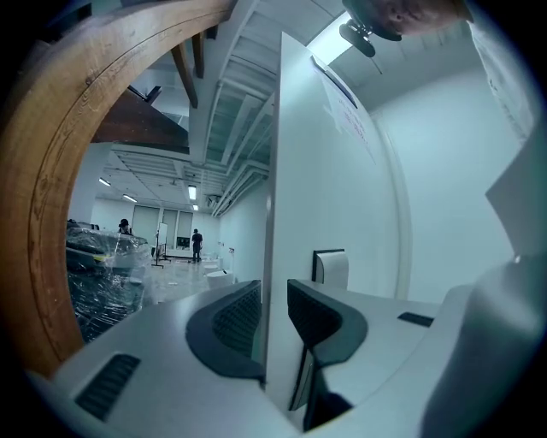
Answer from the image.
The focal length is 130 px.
Q1. Please give distance of the point at (357, 183) from the door seen at (328, 204). Give it in centimeters. No need to be exact. Answer in JSON.
A1. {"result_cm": 14}

Q2. what depth is the door seen at (328, 204) at
Give it in centimeters. No need to be exact. Answer in JSON.
A2. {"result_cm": 17}

Q3. The point at (229, 234) from the point at (214, 156), distance? Give it in centimeters. No need to be exact. Answer in JSON.
A3. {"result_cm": 221}

Q4. Quick sanity check: the point at (214, 156) more than 93 cm out from the camera? Answer in JSON.
A4. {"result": true}

Q5. What is the depth value of the point at (336, 244)? Give it in centimeters. No need to be exact. Answer in JSON.
A5. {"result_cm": 17}

Q6. Give me the direct distance from the point at (336, 244) to the point at (297, 286). Give it in centimeters. No need to be exact. Answer in JSON.
A6. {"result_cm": 11}

Q7. Nearer to camera: the point at (216, 152), or the point at (297, 286)? Answer in JSON.
A7. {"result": "point at (297, 286)"}

Q8. From the viewpoint of this shot, is the point at (357, 183) under 33 cm away? Answer in JSON.
A8. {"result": true}

